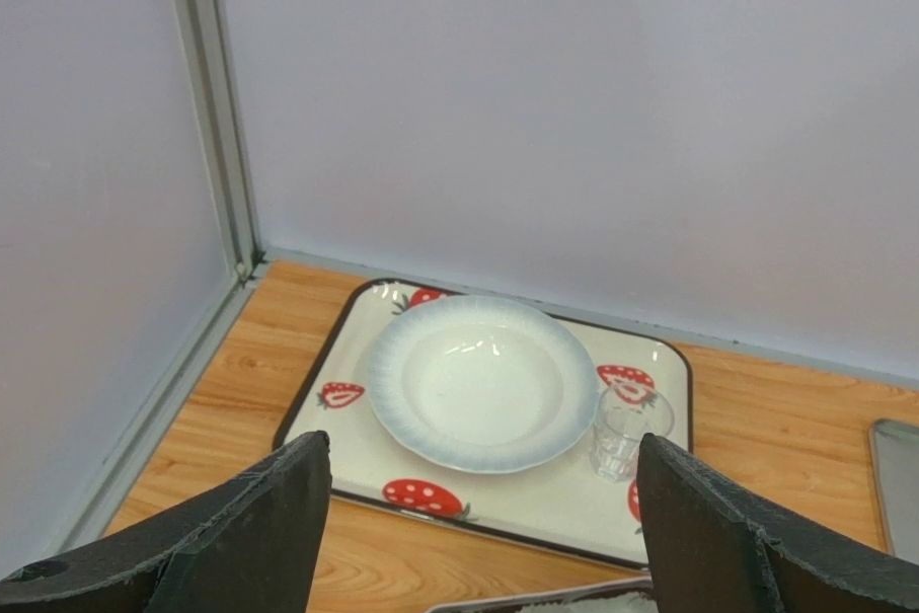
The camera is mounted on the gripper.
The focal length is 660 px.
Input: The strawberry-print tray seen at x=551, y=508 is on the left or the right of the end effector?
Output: right
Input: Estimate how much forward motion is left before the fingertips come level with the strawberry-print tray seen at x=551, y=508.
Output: 18.5 centimetres
